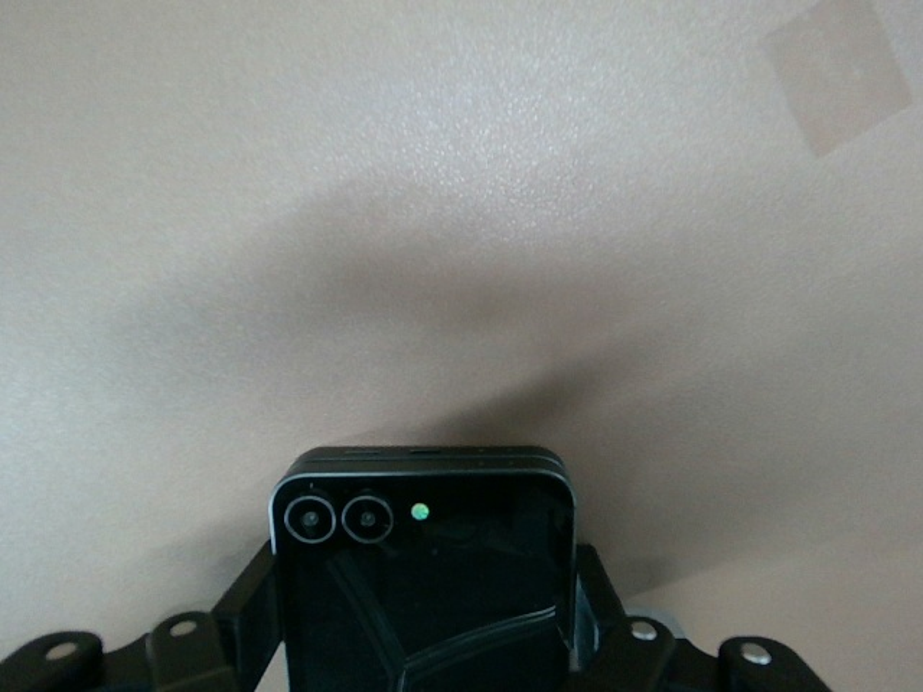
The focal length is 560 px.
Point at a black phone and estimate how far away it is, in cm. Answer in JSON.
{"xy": [424, 561], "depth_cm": 13.0}
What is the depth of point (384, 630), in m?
0.13
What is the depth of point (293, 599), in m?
0.13
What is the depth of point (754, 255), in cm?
13.0
